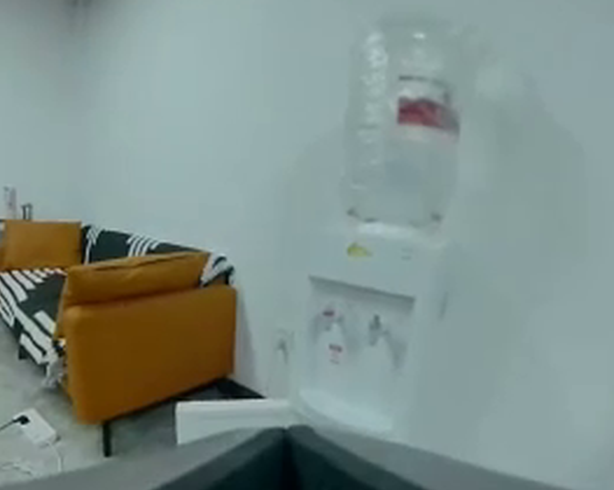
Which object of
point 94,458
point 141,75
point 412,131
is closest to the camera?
point 412,131

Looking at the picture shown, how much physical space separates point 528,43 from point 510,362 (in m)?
0.851

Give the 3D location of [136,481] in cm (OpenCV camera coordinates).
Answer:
(-3.7, 5.3, 6.4)

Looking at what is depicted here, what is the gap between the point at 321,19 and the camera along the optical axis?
115.6 centimetres

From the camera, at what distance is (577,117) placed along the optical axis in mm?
744

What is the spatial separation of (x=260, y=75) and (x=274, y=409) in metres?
1.205

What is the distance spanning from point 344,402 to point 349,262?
329 millimetres

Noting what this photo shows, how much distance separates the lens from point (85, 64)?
244.6 cm

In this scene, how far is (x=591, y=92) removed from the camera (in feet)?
2.353

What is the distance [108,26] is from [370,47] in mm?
2488

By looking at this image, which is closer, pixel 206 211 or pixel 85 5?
pixel 206 211

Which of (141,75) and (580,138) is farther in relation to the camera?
(141,75)

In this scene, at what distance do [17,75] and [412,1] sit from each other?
2.981m

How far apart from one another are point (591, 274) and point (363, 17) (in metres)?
1.017

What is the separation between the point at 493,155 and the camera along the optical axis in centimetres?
87.4

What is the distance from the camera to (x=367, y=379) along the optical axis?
2.408 ft

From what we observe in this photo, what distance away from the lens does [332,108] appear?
115.0 centimetres

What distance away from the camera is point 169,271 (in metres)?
1.192

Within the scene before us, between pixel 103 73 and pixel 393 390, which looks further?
pixel 103 73

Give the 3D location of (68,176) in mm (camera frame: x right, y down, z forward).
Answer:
(-2037, -607, 2624)

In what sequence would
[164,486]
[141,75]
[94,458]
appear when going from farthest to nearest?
[141,75] > [94,458] > [164,486]

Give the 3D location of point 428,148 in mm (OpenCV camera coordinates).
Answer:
(247, -196, 691)

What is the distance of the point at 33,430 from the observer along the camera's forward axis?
1008 mm
